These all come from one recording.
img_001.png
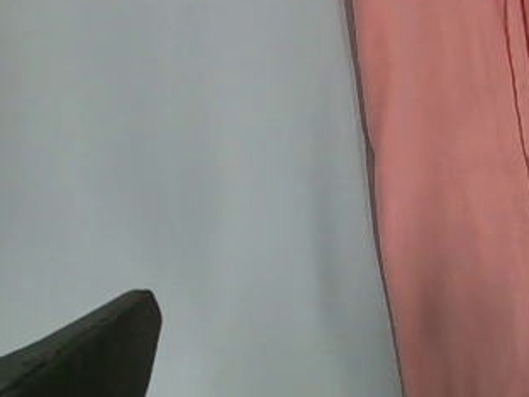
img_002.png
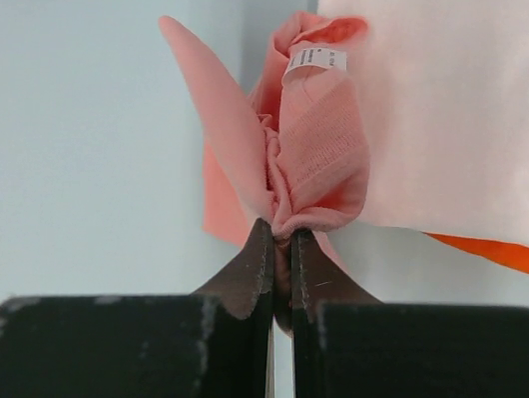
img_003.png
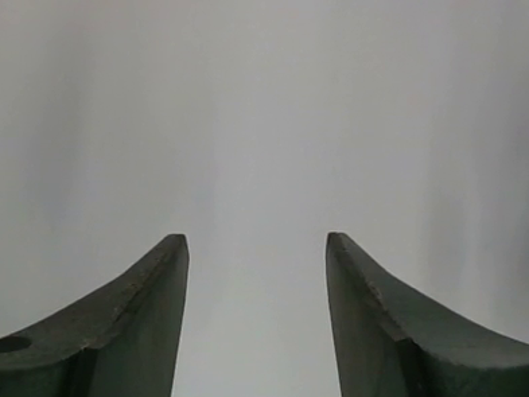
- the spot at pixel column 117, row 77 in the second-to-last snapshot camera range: 40.4 cm
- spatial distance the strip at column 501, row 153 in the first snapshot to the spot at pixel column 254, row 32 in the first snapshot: 16.5 cm
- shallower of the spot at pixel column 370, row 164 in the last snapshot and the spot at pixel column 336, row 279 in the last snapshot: the spot at pixel column 336, row 279 in the last snapshot
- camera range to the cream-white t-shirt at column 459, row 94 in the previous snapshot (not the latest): 26.0 cm
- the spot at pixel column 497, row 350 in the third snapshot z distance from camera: 7.0 cm
